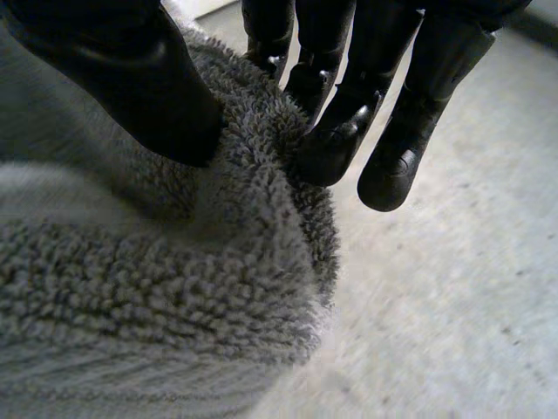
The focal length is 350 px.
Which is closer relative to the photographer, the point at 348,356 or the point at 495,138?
the point at 348,356

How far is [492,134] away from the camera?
0.872m

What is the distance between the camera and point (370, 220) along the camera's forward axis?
2.323 ft

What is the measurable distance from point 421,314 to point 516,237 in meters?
0.286

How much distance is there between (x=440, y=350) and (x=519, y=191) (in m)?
0.435

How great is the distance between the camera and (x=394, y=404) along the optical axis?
20.58 inches

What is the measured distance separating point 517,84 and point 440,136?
1.214 feet

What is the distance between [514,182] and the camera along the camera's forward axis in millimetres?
785

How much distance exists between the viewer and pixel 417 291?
0.627 metres

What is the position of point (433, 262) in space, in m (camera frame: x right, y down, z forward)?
(0.305, 0.108, 0.662)

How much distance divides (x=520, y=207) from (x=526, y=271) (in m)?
0.160

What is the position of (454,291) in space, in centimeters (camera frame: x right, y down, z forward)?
(33.0, 15.6, 63.1)

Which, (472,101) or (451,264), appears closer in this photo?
(451,264)

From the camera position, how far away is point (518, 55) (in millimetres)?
1083

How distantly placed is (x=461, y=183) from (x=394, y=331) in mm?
393

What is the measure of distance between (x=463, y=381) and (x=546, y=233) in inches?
15.07

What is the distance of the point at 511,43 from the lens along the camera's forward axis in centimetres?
112.1

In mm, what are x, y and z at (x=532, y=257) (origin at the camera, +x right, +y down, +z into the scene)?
(509, 100, 676)

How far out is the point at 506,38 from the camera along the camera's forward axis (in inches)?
44.61

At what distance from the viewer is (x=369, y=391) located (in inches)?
20.91

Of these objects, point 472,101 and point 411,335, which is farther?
point 472,101
